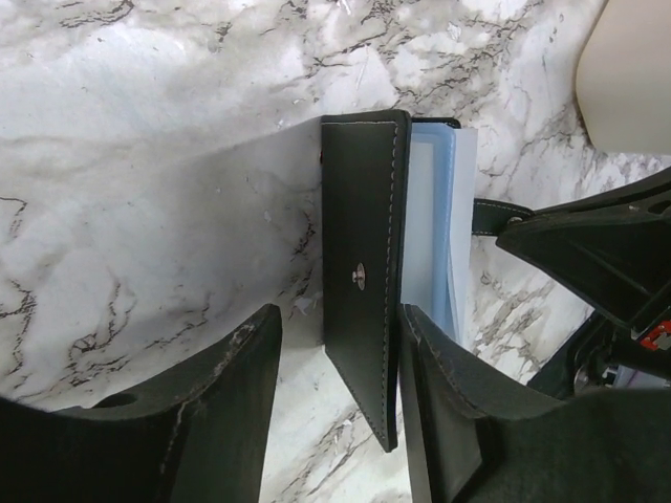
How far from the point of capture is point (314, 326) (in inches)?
8.20

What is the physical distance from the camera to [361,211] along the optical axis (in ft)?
0.528

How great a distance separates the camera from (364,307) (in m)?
0.165

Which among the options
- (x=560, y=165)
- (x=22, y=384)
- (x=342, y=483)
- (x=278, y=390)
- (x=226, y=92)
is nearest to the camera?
(x=22, y=384)

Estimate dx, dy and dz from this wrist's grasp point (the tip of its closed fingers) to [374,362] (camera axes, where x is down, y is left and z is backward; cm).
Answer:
(1.8, -1.2, -1.0)

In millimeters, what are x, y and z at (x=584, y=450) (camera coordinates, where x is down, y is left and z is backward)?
(17, -21, -37)

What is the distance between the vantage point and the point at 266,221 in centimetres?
18.3

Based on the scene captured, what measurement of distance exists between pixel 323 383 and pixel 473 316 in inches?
4.96

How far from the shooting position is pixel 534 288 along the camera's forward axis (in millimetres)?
345

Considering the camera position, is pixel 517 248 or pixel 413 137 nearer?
pixel 413 137

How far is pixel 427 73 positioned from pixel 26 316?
0.640 ft

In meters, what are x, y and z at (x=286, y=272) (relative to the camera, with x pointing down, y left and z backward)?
(0.009, 0.020, -0.194)

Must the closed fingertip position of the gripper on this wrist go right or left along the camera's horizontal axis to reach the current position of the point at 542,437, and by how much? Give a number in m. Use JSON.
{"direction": "right", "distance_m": 0.019}

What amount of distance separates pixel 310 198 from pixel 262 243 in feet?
0.095

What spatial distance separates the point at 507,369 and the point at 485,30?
239 millimetres

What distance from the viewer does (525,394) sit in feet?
0.242

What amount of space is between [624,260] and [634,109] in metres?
0.150

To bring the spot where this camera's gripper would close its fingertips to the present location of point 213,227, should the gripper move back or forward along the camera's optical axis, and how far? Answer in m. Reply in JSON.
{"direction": "forward", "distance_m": 0.020}

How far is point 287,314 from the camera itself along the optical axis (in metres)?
0.198

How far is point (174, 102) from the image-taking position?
153 mm

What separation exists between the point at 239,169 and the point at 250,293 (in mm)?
49

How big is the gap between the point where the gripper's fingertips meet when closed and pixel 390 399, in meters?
0.035

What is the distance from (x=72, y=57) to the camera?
13.3 cm

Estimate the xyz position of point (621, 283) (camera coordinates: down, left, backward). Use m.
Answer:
(0.016, -0.144, -0.219)

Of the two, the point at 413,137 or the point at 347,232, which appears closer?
the point at 413,137

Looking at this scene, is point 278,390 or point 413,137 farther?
point 278,390

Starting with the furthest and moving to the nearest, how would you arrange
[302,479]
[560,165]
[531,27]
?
[560,165]
[531,27]
[302,479]
